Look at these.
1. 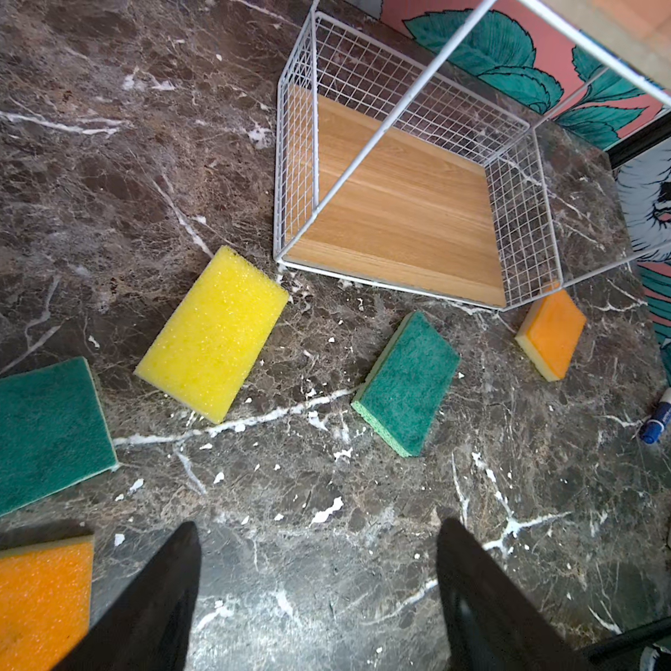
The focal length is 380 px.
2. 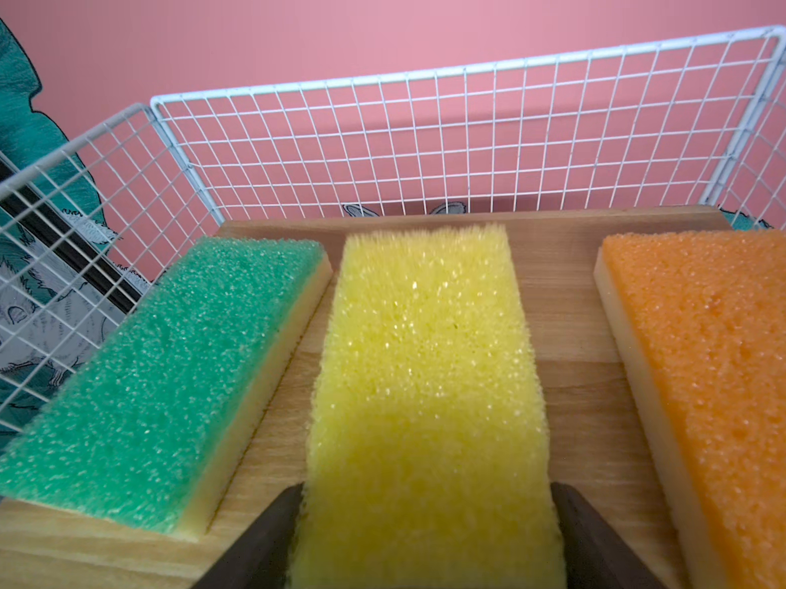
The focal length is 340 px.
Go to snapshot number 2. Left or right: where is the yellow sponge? Right
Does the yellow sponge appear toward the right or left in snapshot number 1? Left
